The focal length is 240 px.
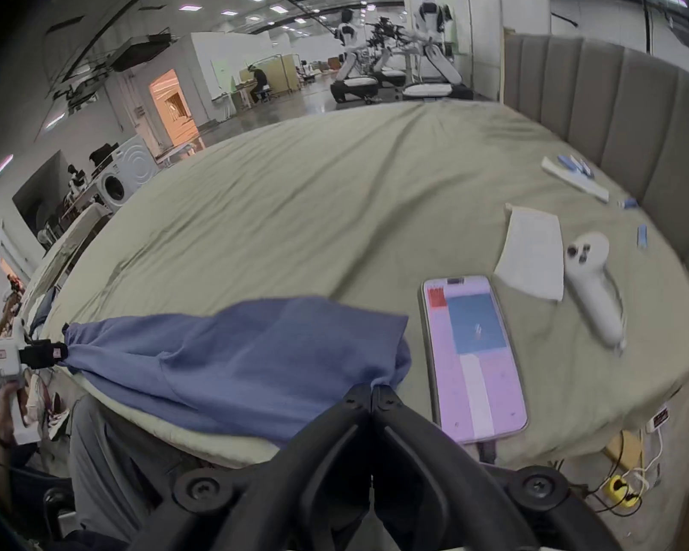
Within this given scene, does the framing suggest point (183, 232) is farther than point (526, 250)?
Yes

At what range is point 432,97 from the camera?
1.83m

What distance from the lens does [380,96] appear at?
3117 millimetres

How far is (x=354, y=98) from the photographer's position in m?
3.12

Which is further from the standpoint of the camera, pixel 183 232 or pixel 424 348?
pixel 183 232

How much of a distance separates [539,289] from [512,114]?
81.8 cm

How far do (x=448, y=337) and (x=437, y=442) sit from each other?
0.434ft

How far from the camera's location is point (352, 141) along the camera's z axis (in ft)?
1.78

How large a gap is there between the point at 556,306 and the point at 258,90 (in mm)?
8493

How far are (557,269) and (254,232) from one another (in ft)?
1.33

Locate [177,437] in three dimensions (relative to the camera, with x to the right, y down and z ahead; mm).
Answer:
(-156, 142, 155)

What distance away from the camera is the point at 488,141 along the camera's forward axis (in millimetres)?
443

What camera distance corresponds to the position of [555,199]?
27.6cm

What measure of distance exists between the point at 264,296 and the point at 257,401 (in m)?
0.14

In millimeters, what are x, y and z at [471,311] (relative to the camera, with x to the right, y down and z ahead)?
(111, 31, 193)

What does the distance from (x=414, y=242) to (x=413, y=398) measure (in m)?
0.17

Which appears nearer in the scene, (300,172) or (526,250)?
(526,250)

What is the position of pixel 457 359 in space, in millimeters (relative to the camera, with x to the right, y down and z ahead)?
(88, 66, 169)

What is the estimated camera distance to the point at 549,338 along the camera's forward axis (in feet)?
0.52

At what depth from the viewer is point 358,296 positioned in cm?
23.9

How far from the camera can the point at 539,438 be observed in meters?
0.11

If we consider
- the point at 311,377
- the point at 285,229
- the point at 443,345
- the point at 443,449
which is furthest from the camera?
the point at 285,229

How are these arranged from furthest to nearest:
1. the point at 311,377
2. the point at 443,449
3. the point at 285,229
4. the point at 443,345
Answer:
the point at 285,229
the point at 443,345
the point at 311,377
the point at 443,449
